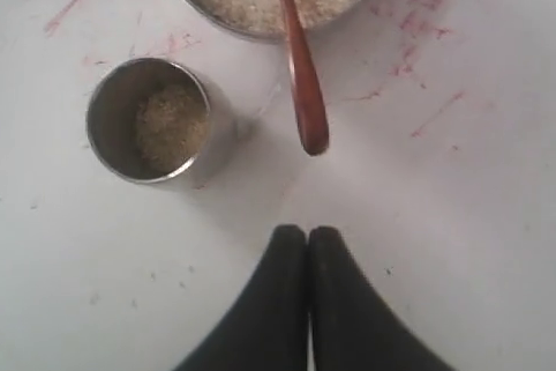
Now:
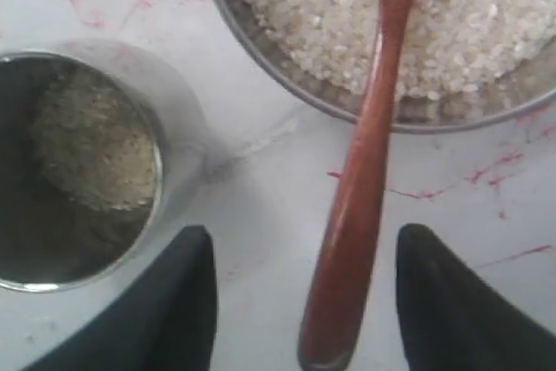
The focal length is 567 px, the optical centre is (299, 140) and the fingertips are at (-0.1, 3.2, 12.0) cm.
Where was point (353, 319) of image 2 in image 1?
[322, 120]
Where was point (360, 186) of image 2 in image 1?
[297, 56]
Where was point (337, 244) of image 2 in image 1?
[297, 83]
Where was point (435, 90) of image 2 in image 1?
[330, 16]
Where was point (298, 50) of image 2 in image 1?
[250, 26]
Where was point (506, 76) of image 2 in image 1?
out of view
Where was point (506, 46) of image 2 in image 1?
out of view
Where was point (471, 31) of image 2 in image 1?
out of view
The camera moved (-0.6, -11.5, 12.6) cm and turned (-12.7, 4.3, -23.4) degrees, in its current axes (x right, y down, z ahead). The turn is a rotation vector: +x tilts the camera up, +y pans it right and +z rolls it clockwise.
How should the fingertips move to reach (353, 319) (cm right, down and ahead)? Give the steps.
In image 1: (322, 120)
Lens distortion: small
Without the rotation = (322, 120) rotated by (12.7, -4.3, 23.4) degrees = (313, -3)
Parallax in y = -3 − 319 = -322 px
Pixels from centre = -3 − 140 = -143 px
Depth = (focal length × move down − pixels from centre × move ahead) / parallax = (567 × (-11.5) − (-143) × 12.6) / (-322) = (-6520.5 − (-1801.8)) / (-322) = -4718.7 / (-322) = 14.7 cm
Right of the camera = (x − centre x) × depth / focal length = (353 − 299) × 14.7 / 567 = 1.4 cm
Down from the camera = (y − centre y) × depth / focal length = (319 − 140) × 14.7 / 567 = 4.6 cm
From the fingertips = (right, down, depth) − fingertips = (1.4, 4.6, 14.7) − (-0.1, 3.2, 12.0) = (1.5, 1.4, 2.7) cm
If I closed now, would that point be between the fingertips? no
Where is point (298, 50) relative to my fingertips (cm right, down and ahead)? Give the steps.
In image 1: (250, 26)
Lens distortion: small
Without the rotation = (250, 26) rotated by (12.7, -4.3, 23.4) degrees = (283, -131)
Parallax in y = -131 − 50 = -181 px
Pixels from centre = -131 − 140 = -271 px
Depth = (focal length × move down − pixels from centre × move ahead) / parallax = (567 × (-11.5) − (-271) × 12.6) / (-181) = (-6520.5 − (-3414.6)) / (-181) = -3105.9 / (-181) = 17.2 cm
Right of the camera = (x − centre x) × depth / focal length = (298 − 299) × 17.2 / 567 = 0.0 cm
Down from the camera = (y − centre y) × depth / focal length = (50 − 140) × 17.2 / 567 = -2.7 cm
From the fingertips = (right, down, depth) − fingertips = (0.0, -2.7, 17.2) − (-0.1, 3.2, 12.0) = (0.1, -5.9, 5.2) cm
If I closed now, would that point be between the fingertips? no
